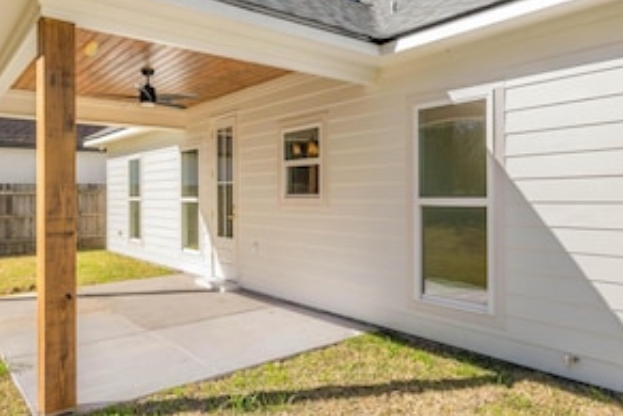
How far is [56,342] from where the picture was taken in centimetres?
344

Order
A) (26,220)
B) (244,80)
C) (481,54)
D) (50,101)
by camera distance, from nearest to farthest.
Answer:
(50,101) < (481,54) < (244,80) < (26,220)

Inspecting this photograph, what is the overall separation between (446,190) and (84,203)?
35.8 feet

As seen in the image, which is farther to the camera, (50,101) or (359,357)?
(359,357)

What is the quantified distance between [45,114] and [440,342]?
3896 mm

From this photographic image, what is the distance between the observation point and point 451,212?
489 centimetres

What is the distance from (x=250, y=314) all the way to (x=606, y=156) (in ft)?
13.4

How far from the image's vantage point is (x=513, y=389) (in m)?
3.93

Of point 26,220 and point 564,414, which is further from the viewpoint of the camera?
point 26,220

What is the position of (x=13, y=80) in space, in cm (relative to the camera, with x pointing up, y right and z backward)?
(127, -294, -509)

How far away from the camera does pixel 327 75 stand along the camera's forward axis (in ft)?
16.9

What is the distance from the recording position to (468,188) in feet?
15.5

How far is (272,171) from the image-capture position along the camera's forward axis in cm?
708

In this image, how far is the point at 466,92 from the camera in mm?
4629

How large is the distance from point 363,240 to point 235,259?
2.85 m

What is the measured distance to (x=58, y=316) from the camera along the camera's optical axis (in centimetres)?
344

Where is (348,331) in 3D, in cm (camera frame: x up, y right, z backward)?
(-128, 38, -552)

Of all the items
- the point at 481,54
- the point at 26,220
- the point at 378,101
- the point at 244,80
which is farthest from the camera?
the point at 26,220

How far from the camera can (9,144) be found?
1544cm

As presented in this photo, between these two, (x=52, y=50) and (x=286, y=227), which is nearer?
(x=52, y=50)

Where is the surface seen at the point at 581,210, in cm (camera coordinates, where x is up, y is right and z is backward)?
(-1, 200, -394)

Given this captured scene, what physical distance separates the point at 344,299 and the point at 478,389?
2318 millimetres

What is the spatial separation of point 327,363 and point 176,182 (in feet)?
20.2
